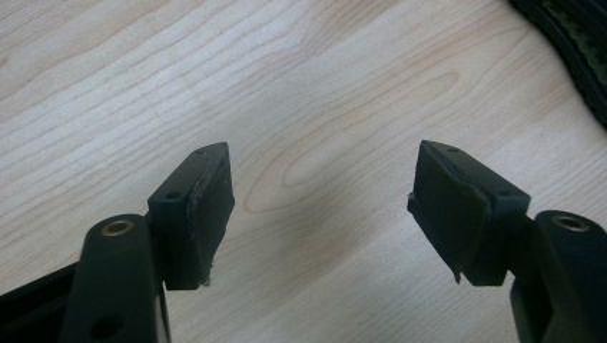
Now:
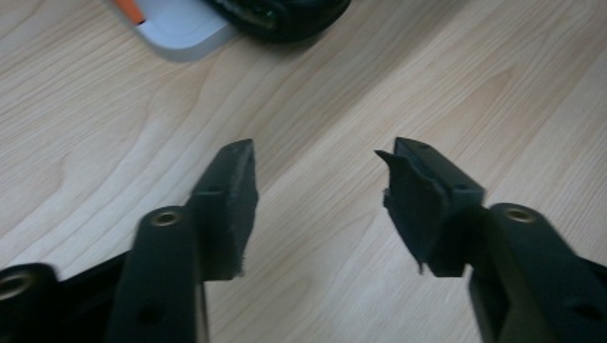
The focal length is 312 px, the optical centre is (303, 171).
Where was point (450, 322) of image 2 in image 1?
[581, 148]
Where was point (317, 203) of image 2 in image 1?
[466, 16]
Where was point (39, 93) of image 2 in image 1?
out of view
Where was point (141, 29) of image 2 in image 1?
out of view
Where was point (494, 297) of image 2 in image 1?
on the gripper
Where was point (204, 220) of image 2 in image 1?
on the gripper
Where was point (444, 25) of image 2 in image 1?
out of view
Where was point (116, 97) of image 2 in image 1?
out of view
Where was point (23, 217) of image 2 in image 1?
out of view
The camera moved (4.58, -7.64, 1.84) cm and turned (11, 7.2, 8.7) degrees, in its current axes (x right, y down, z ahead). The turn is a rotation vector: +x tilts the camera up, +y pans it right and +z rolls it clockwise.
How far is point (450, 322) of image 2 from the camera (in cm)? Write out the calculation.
In image 1: (581, 148)
Lens distortion: small
Without the rotation = (581, 148) rotated by (-11, -7.2, -8.7) degrees = (514, 172)
Disparity in y = 172 - 322 = -150 px
Pixels from centre = 172 - 171 = 1 px
Depth = (focal length * move down - pixels from centre * move ahead) / disparity = (312 * (-7.64) - 1 * 1.84) / (-150) = (-2383.68 - 1.84) / (-150) = -2385.52 / (-150) = 15.9 cm
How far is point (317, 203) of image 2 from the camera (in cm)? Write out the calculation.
In image 1: (466, 16)
Lens distortion: small
Without the rotation = (466, 16) rotated by (-11, -7.2, -8.7) degrees = (392, 73)
Disparity in y = 73 - 203 = -130 px
Pixels from centre = 73 - 171 = -98 px
Depth = (focal length * move down - pixels from centre * move ahead) / disparity = (312 * (-7.64) - (-98) * 1.84) / (-130) = (-2383.68 - (-180.32)) / (-130) = -2203.36 / (-130) = 16.9 cm
